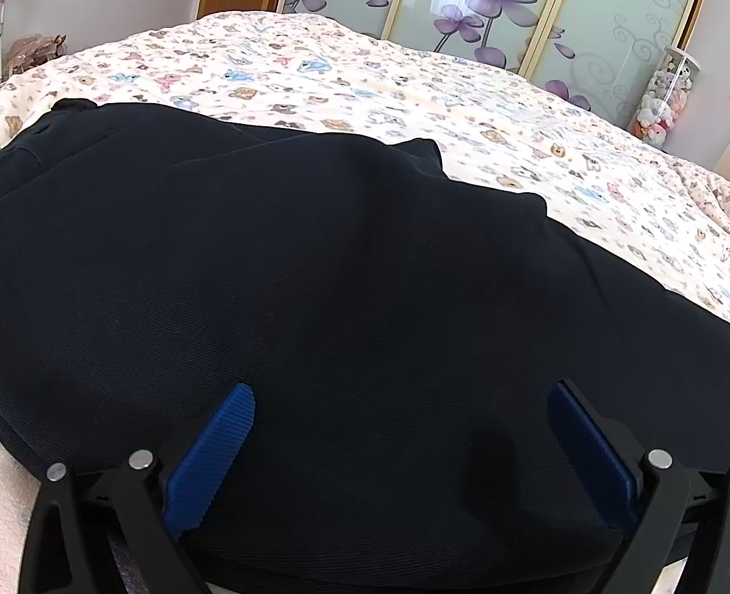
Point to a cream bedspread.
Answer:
[404, 82]

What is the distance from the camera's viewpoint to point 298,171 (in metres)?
0.169

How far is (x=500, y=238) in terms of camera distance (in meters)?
0.170

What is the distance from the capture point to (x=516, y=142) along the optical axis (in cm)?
42.9

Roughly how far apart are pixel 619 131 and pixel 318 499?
1324mm

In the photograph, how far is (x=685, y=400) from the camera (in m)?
0.143

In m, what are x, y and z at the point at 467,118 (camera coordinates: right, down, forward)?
(0.142, -0.256, 0.450)

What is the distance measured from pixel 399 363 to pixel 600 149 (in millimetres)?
843

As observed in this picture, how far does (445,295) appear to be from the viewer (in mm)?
148

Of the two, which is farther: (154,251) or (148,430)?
(154,251)

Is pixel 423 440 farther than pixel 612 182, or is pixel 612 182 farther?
pixel 612 182

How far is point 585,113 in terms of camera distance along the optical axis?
90.6 cm

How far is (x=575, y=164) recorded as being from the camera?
0.429 m

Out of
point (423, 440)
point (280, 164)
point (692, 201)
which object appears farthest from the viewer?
point (692, 201)

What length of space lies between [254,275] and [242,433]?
2.38 inches

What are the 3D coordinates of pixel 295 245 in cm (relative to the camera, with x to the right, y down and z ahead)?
(-2.9, -2.1, 14.5)

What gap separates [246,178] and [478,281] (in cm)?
12.0

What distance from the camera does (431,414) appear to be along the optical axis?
0.395 feet
